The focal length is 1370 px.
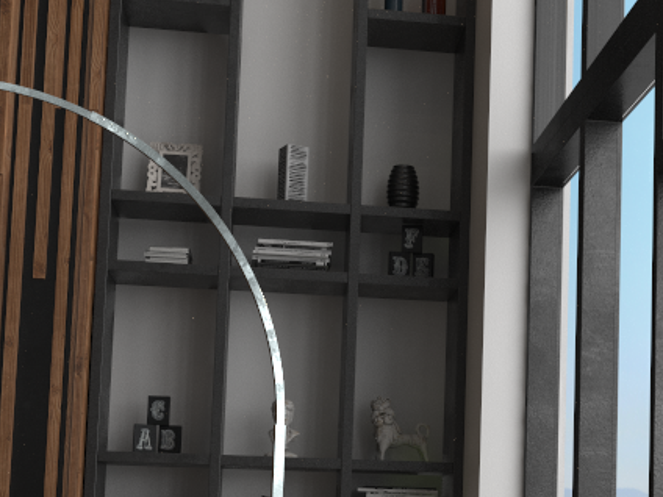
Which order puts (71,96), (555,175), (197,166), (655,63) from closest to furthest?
(655,63) < (555,175) < (71,96) < (197,166)

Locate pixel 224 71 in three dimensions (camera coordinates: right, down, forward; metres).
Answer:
(-0.44, -0.74, 6.00)

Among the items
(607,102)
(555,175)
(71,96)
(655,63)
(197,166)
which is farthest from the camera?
(197,166)

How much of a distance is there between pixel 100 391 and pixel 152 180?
0.91 m

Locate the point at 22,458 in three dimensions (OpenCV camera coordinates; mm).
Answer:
(-1133, 783, 5163)

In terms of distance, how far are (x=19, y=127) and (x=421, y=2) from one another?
183cm

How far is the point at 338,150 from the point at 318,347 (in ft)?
2.80

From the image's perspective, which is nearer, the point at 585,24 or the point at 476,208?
the point at 585,24

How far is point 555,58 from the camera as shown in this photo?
5.25m

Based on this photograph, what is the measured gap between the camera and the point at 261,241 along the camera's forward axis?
559 centimetres

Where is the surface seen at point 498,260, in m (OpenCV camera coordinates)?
(0.62, 0.04, 5.12)

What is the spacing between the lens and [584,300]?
4198 millimetres

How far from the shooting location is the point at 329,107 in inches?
236

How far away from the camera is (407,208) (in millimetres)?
5583

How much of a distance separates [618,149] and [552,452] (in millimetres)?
1258

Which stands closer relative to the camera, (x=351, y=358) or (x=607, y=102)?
(x=607, y=102)

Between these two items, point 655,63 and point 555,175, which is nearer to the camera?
point 655,63

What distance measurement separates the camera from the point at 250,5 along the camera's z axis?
19.9 feet

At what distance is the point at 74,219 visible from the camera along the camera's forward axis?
17.6 ft

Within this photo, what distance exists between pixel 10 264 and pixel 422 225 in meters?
1.63

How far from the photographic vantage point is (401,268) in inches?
222

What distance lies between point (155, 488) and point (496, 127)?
2.01 meters

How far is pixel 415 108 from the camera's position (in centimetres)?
602
